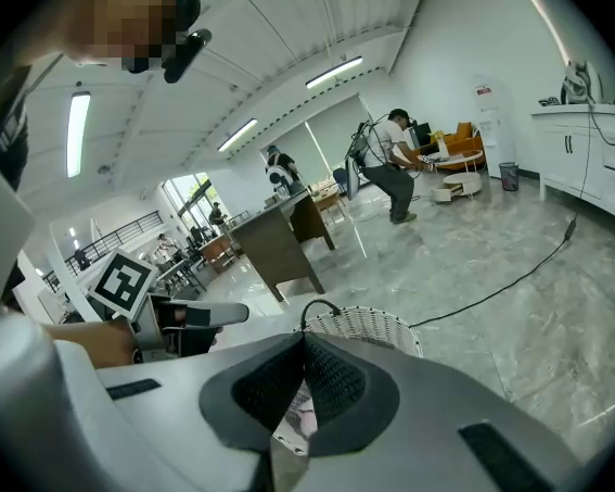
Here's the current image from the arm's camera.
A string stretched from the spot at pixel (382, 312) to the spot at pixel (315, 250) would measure 5.6 ft.
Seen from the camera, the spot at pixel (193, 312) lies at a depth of 0.6 ft.
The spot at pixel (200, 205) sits 15.3 ft from the camera.
